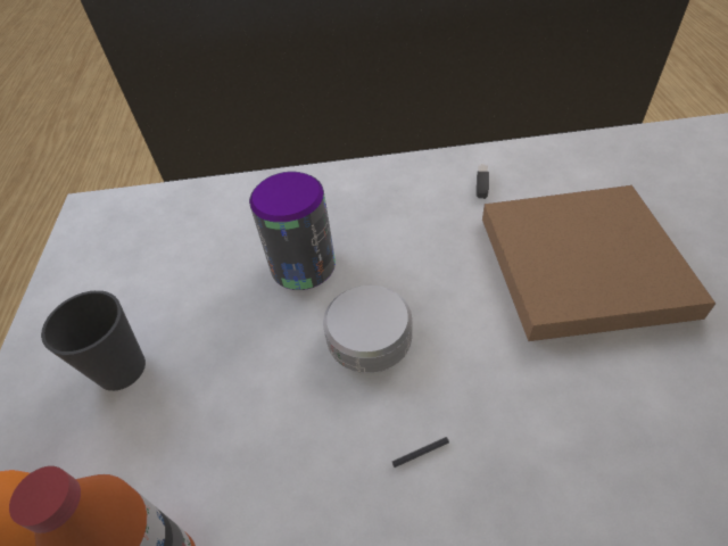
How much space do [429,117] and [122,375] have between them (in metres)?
0.80

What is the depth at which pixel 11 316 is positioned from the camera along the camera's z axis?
4.510ft

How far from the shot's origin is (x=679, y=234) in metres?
0.58

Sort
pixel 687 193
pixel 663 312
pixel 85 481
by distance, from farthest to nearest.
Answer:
pixel 687 193, pixel 663 312, pixel 85 481

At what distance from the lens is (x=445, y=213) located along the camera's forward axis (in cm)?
62.5

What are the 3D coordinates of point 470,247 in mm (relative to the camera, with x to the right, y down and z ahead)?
(120, -29, 586)

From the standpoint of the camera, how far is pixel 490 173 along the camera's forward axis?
0.67 metres

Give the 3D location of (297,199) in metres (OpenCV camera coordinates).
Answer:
(-0.064, -0.070, 0.493)

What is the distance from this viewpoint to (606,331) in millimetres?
500

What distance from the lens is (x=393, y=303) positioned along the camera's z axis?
19.61 inches

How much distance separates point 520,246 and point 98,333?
0.44 m

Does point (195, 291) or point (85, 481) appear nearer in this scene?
point (85, 481)

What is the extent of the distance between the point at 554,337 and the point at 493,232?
0.444 feet

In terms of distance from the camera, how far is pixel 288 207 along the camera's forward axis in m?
0.49

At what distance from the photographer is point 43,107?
6.911 ft

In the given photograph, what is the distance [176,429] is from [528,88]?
912 mm

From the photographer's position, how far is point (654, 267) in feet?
1.69

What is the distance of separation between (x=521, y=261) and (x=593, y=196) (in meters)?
0.13

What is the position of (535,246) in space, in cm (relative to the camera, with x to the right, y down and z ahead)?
(17.9, -2.8, 54.5)

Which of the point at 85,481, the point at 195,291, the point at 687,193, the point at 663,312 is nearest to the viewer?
the point at 85,481

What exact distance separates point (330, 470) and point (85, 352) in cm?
22.9

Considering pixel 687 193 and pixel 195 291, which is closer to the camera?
pixel 195 291
